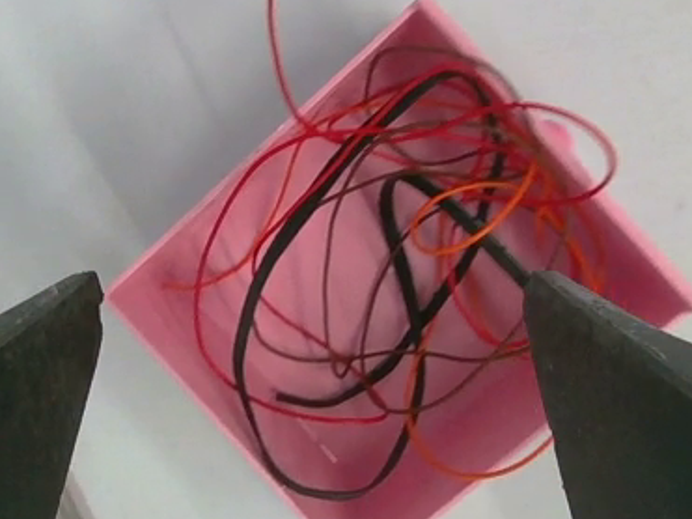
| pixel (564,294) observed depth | 0.131 m |
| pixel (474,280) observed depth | 0.334 m |
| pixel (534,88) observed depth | 0.324 m |
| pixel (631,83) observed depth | 0.321 m |
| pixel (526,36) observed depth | 0.321 m |
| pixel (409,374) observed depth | 0.341 m |
